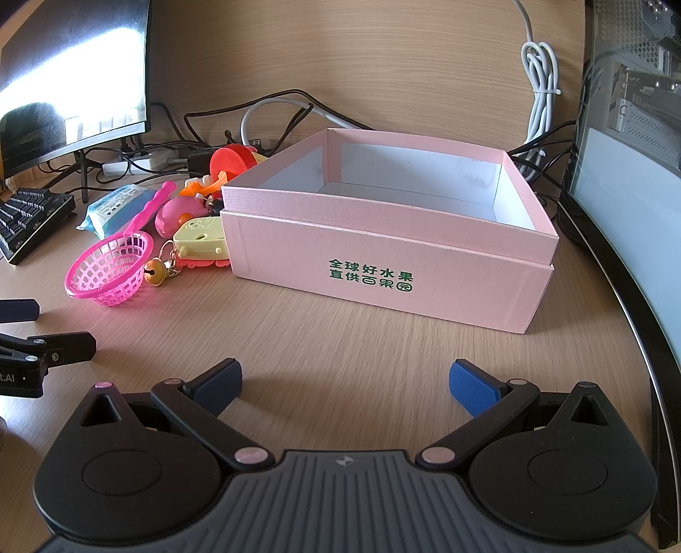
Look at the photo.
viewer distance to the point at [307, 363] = 16.1 cm
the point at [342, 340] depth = 17.3 cm
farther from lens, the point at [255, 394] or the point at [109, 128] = The point at [109, 128]
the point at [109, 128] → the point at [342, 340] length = 47.9 cm
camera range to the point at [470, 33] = 27.1 cm
